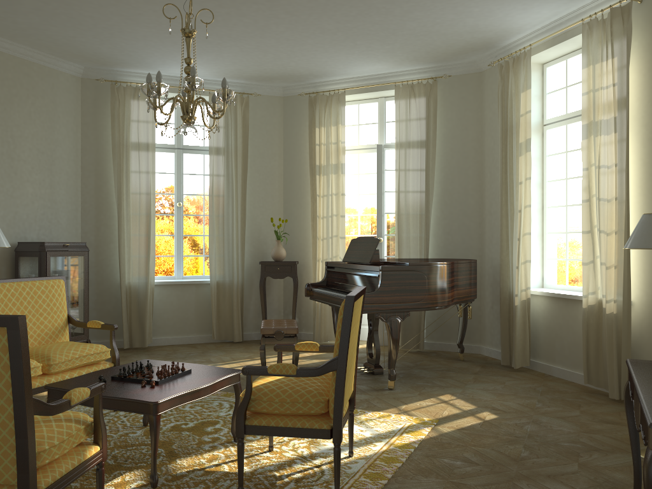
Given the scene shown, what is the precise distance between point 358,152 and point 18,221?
14.4 ft

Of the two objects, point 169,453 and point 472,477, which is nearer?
point 472,477

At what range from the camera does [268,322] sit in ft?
18.8

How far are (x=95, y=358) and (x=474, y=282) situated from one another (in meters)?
3.88

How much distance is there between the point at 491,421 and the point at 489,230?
9.97ft

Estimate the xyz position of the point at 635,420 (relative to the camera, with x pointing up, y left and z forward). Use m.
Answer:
(-0.74, -1.31, 2.39)

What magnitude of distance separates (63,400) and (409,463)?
2095mm

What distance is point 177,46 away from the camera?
21.1ft

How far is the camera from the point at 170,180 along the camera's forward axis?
7922mm

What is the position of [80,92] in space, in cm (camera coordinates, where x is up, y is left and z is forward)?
(195, 314, 723)

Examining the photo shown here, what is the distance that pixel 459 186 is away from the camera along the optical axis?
7104 millimetres

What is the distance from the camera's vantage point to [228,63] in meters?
7.03

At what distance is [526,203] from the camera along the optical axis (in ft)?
19.5

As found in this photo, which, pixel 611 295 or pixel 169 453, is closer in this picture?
pixel 169 453

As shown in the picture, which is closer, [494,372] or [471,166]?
[494,372]

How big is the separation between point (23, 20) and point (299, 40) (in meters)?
2.80

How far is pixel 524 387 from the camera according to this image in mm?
5348

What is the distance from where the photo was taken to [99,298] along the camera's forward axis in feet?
24.0

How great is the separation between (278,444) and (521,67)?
4613 millimetres

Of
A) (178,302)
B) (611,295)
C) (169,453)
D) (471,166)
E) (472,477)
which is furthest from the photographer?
(178,302)

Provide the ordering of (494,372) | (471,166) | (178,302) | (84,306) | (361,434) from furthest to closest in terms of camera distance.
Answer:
(178,302), (471,166), (84,306), (494,372), (361,434)

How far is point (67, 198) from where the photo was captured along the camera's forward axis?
7050 mm

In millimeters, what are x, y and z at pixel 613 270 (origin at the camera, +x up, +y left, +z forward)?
(-224, -2499, 4908)
